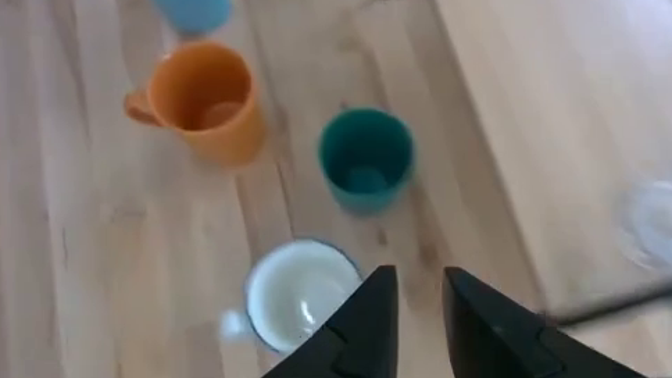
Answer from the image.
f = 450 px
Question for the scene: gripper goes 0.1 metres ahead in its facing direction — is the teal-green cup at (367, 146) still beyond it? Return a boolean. true
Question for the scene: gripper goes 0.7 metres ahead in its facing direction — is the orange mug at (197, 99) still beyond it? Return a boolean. false
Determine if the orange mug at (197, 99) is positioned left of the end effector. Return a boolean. true
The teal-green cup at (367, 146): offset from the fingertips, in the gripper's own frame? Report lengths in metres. left 0.030 metres / down 0.042 metres / forward 0.323 metres
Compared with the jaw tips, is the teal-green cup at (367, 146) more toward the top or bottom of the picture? top
